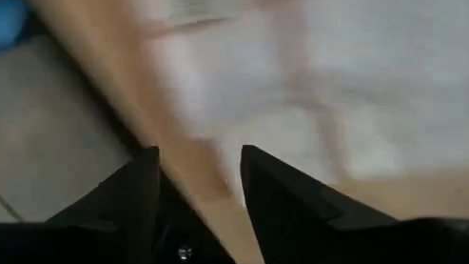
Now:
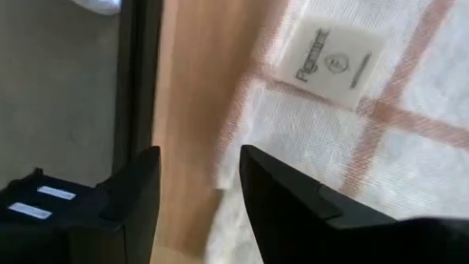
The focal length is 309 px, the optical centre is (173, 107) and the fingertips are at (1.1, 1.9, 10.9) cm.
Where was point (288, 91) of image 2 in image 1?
[201, 26]
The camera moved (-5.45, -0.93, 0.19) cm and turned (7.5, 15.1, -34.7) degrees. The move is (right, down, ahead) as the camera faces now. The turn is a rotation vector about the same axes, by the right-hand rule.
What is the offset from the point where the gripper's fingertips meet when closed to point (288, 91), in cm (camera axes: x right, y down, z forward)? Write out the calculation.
Match in image 1: (201, 26)
Lens distortion: small
Without the rotation = (201, 26) rotated by (-7.5, -15.1, 34.7) degrees = (153, 72)
Disparity in x = 153 - 288 = -135 px
Pixels from centre = 153 - 173 = -20 px
Depth = (focal length * move right - pixels from centre * move ahead) / disparity = (309 * (-5.45) - (-20) * 0.19) / (-135) = (-1684.05 - (-3.8)) / (-135) = -1680.25 / (-135) = 12.4 cm
Right of the camera = (x - centre x) * depth / focal length = (288 - 173) * 12.4 / 309 = 4.6 cm
Down from the camera = (y - centre y) * depth / focal length = (91 - 107) * 12.4 / 309 = -0.6 cm
From the fingertips = (right, down, depth) - fingertips = (4.6, -0.6, 12.4) - (1.1, 1.9, 10.9) = (3.5, -2.5, 1.5) cm
Between the fingers? no
